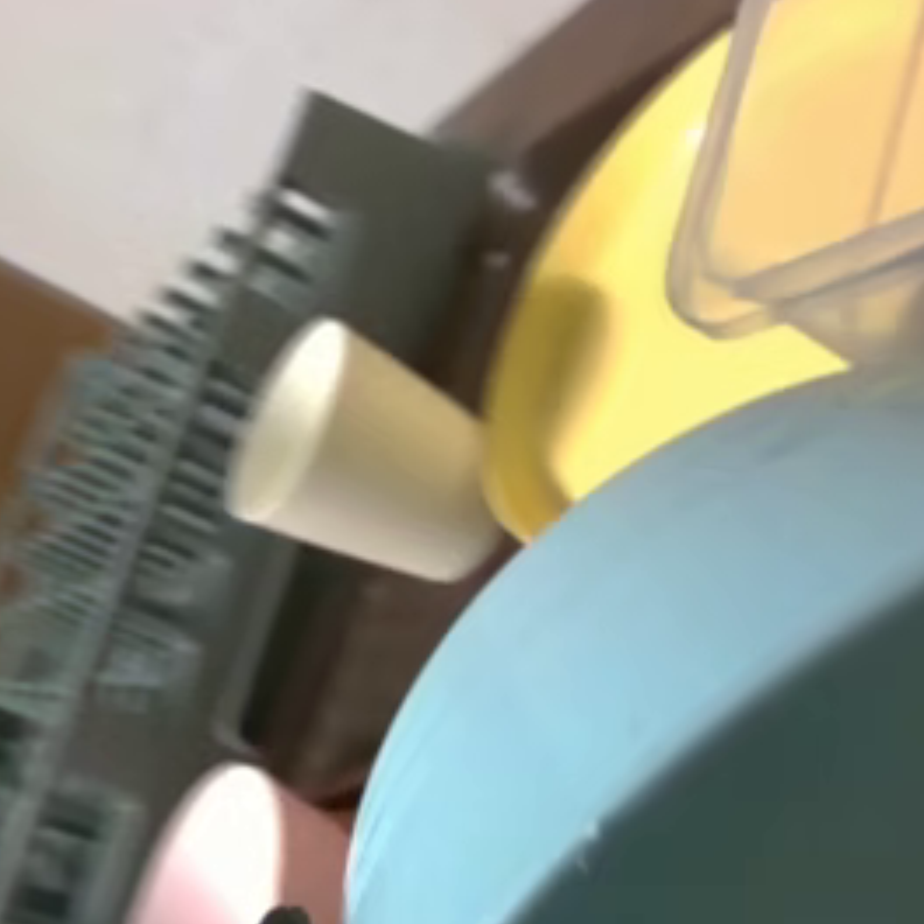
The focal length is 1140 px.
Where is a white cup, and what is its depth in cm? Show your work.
Pixel: (355, 474)
Edges: (347, 553), (412, 371)
Size in pixels = sqrt((412 - 347)^2 + (553 - 371)^2) = 193 px
Real size ≈ 6.5 cm
Depth = focal length * real size / size in pixels = 1140 * 6.5 / 193 = 38.4 cm
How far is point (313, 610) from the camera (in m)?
0.496
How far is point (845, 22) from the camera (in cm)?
19.5
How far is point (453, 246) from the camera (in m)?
0.535
